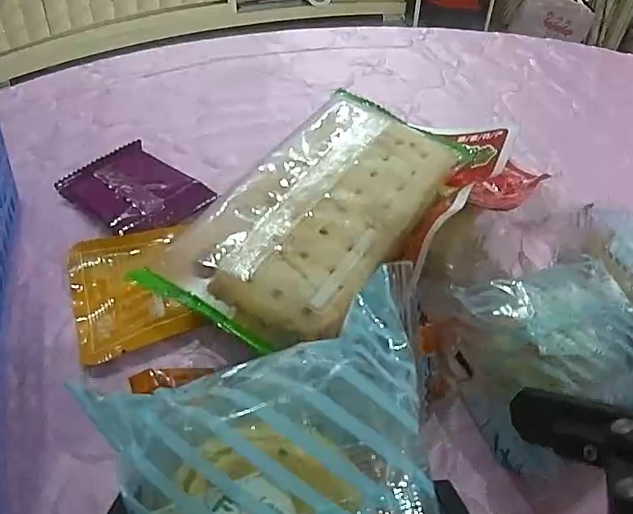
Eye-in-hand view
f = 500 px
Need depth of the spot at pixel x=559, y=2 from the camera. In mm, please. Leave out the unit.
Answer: 1394
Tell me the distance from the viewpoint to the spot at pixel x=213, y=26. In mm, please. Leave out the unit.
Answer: 1394
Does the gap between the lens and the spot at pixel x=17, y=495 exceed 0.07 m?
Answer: yes
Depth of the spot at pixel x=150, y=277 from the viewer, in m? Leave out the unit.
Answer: 0.144
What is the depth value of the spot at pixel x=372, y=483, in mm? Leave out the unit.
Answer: 80
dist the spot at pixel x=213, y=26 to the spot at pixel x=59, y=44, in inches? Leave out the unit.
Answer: 18.3
